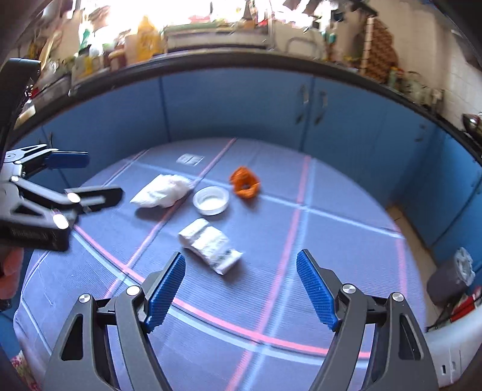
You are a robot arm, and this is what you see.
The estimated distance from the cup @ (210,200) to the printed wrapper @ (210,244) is 3 inches.
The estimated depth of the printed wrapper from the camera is 7 inches.
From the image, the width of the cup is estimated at 2 inches.
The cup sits 9 inches from the camera.
